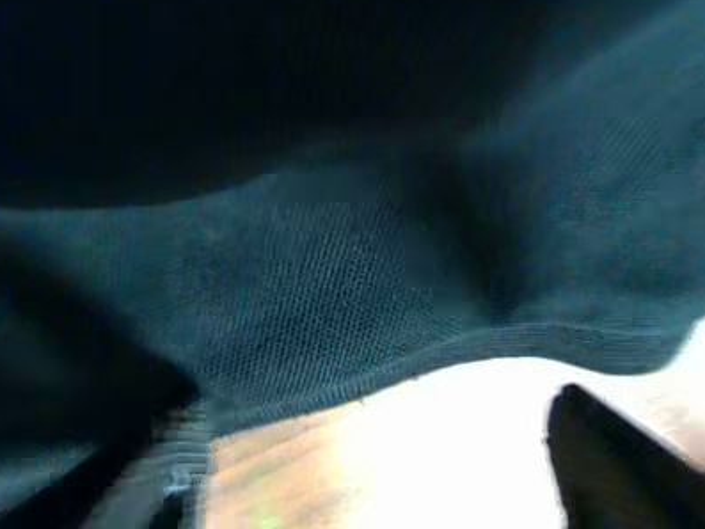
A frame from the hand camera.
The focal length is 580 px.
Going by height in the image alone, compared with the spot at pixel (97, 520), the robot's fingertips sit higher.
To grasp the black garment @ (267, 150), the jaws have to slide left.
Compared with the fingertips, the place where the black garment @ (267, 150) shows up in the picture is higher.
